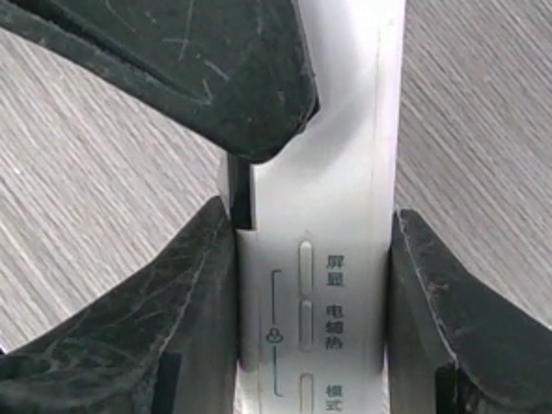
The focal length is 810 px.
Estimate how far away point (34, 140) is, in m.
0.302
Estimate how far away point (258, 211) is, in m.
0.118
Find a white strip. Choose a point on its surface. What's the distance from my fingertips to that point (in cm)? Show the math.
Where the fingertips would meet: pixel (314, 223), depth ≈ 14.9 cm
White strip: pixel (312, 250), depth ≈ 12.2 cm
Forward = object depth - fingertip depth = 12.2 - 14.9 = -2.7 cm
Right of the fingertips ≈ 0.0 cm
Down from the fingertips ≈ 0.1 cm
Total distance = sqrt(forward^2 + right^2 + down^2) = sqrt((-2.7)^2 + 0.0^2 + 0.1^2) = 2.7 cm
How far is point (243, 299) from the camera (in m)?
0.124
